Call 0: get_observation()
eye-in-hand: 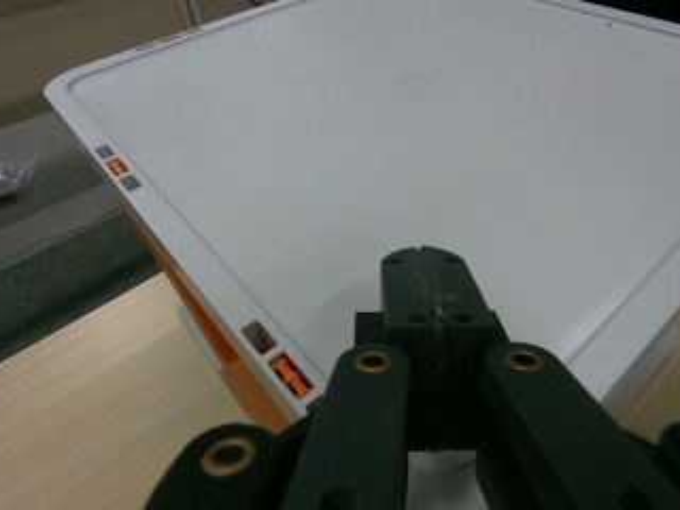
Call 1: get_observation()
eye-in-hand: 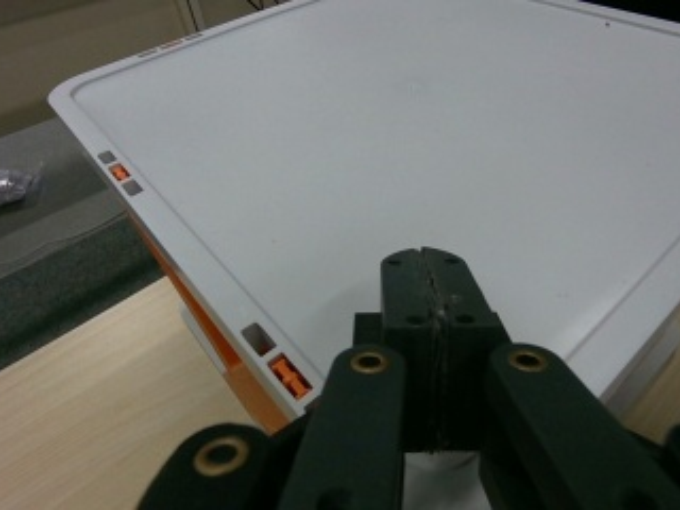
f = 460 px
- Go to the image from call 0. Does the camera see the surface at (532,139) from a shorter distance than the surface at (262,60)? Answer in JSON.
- {"result": true}
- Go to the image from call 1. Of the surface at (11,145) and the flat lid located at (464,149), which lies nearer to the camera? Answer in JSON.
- {"result": "flat lid located at (464,149)"}
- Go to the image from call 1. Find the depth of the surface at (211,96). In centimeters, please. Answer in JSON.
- {"result_cm": 21}
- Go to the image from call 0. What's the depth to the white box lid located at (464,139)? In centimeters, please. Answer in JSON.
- {"result_cm": 16}
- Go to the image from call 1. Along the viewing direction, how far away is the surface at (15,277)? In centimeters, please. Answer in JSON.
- {"result_cm": 134}
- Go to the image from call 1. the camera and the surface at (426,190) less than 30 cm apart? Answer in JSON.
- {"result": true}
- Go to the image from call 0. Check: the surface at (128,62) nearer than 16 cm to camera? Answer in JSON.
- {"result": false}
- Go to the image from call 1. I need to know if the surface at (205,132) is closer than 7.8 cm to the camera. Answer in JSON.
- {"result": false}
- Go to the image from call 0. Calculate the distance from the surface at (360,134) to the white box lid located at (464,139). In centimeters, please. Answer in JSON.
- {"result_cm": 4}
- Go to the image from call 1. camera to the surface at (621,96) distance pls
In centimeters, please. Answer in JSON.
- {"result_cm": 17}
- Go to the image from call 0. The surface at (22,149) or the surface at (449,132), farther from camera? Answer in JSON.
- {"result": "surface at (22,149)"}
